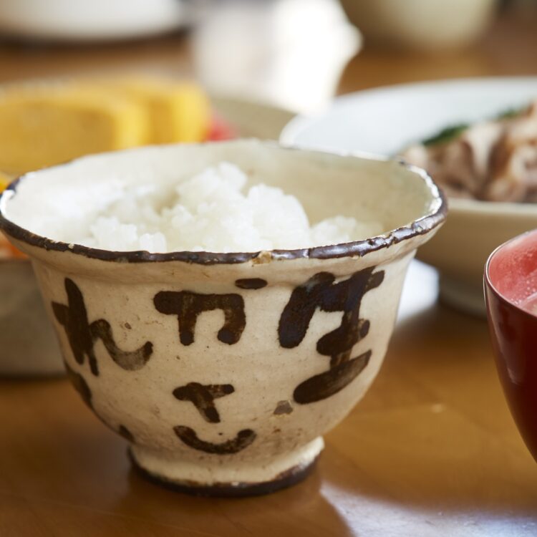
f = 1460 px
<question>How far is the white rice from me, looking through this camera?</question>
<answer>39.4 centimeters</answer>
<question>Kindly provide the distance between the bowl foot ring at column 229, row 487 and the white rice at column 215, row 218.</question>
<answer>7.3 centimeters</answer>
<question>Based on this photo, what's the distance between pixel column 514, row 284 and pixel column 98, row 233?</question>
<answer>11.2 centimeters</answer>
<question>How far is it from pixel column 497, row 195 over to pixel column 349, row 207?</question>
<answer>12.2 centimeters</answer>
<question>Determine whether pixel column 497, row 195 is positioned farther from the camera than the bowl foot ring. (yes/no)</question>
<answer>Yes</answer>
